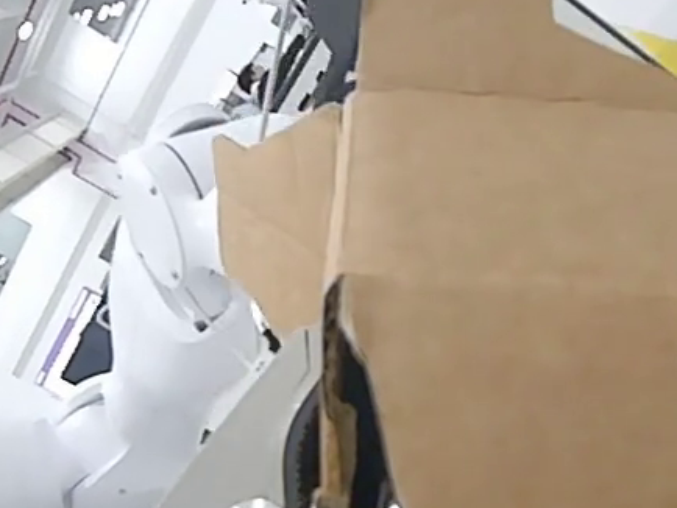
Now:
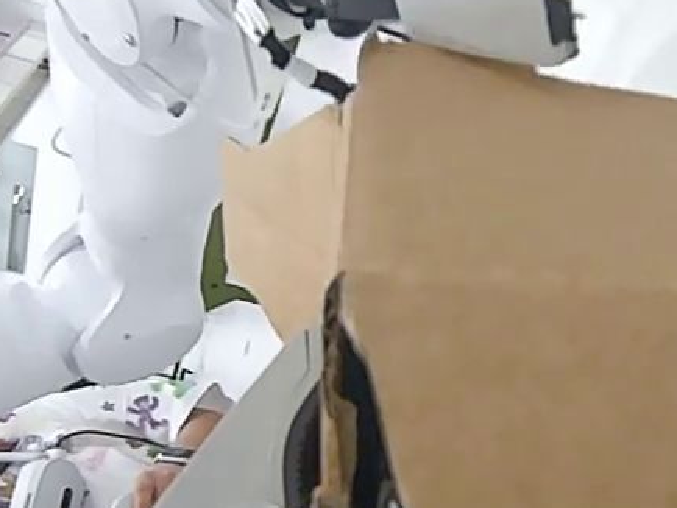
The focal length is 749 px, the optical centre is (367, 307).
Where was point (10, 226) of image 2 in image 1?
out of view
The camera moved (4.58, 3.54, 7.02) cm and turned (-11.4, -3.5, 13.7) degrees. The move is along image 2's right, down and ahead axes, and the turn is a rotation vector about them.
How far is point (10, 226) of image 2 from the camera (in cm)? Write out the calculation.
In image 1: out of view, so can't triangulate
Depth: about 590.6 cm
